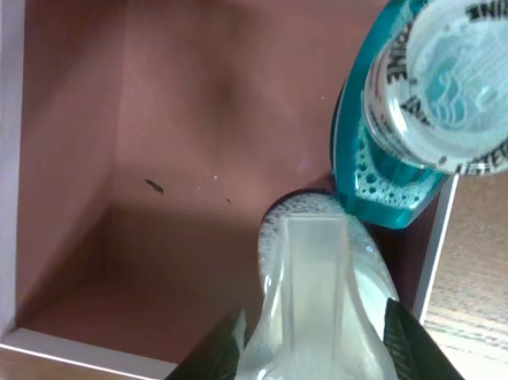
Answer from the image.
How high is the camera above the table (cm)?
24.1 centimetres
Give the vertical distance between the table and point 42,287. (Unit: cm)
6.6 centimetres
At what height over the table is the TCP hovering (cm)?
15.3 centimetres
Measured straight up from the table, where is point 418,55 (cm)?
17.6 centimetres
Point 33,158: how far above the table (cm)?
7.4 centimetres
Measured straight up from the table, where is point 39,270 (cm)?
6.8 centimetres
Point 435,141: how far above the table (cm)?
17.6 centimetres
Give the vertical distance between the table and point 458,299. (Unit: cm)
0.0 centimetres
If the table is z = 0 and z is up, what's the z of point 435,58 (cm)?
17.6 centimetres
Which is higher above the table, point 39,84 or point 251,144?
point 39,84
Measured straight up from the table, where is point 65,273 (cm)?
4.6 centimetres
